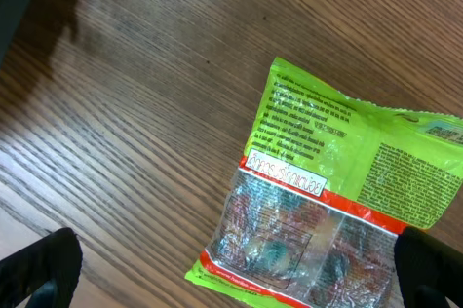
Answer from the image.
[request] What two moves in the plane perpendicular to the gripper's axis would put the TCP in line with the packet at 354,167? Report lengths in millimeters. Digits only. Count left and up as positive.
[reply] [-68, -28]
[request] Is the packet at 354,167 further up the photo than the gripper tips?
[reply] yes
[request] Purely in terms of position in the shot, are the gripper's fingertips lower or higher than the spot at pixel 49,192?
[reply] lower
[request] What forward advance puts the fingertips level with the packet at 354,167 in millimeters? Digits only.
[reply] 89
